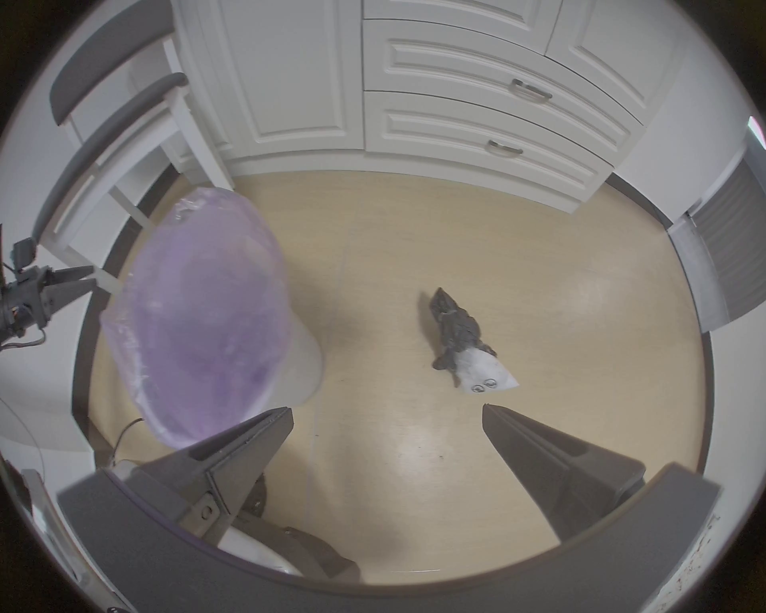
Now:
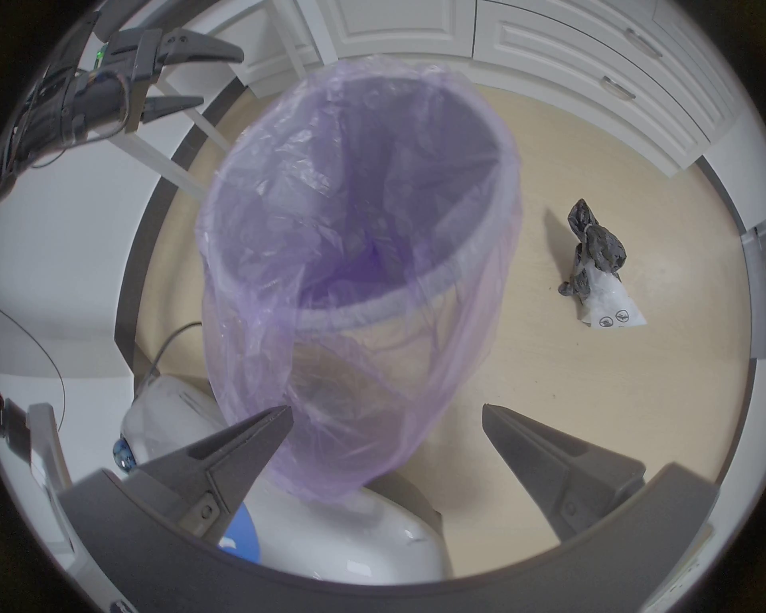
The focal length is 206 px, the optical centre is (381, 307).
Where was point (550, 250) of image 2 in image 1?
[423, 331]
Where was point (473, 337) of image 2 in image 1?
[355, 418]
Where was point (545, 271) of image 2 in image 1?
[418, 351]
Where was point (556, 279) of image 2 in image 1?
[429, 357]
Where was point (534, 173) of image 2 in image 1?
[412, 259]
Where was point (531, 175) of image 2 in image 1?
[408, 261]
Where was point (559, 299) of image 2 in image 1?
[434, 374]
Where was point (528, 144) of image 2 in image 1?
[409, 229]
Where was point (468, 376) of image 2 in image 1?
[356, 449]
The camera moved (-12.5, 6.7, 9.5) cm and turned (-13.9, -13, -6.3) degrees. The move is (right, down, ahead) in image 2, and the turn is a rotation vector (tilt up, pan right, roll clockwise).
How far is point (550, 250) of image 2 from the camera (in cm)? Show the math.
Match in image 1: (423, 331)
Lens distortion: too large to triangulate
Depth by eye ≈ 30.2 cm
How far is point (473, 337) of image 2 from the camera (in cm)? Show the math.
Match in image 1: (355, 418)
Lens distortion: too large to triangulate
Depth by eye ≈ 30.5 cm
